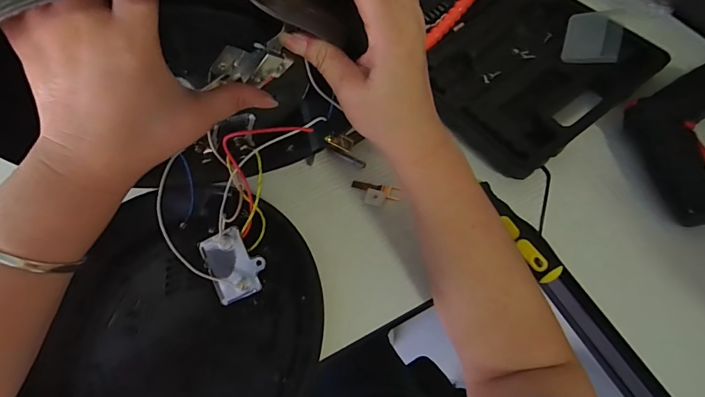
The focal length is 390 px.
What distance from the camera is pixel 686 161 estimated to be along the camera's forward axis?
334 mm

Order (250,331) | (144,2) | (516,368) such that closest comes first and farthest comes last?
(144,2) < (516,368) < (250,331)

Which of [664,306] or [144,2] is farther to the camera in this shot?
[664,306]

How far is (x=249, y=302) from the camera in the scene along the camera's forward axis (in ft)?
1.14

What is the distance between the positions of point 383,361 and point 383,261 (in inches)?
12.34

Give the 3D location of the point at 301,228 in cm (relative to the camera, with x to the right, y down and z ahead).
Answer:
(-4.9, 2.9, 38.4)

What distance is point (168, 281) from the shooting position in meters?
0.37

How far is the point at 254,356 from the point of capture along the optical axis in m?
0.32

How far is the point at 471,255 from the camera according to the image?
0.27m

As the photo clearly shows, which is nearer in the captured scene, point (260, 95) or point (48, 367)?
point (260, 95)

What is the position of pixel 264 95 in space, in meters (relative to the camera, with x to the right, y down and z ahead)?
(-0.058, -0.068, 0.264)

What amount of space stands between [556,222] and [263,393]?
1.519ft

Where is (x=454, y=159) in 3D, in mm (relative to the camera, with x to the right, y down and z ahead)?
(68, -25, 257)

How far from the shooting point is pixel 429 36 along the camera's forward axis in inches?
17.66

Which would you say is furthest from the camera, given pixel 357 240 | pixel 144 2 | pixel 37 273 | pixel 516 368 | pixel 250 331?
pixel 357 240

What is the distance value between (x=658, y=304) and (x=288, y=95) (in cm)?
42.5

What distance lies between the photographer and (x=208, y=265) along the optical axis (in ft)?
1.16

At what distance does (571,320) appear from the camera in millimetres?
435

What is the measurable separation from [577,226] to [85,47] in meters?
0.55

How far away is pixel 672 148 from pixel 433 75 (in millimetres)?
232

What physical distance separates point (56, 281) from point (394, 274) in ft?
0.82

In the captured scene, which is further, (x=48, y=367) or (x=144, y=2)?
(x=48, y=367)

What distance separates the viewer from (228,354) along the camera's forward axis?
1.085 ft
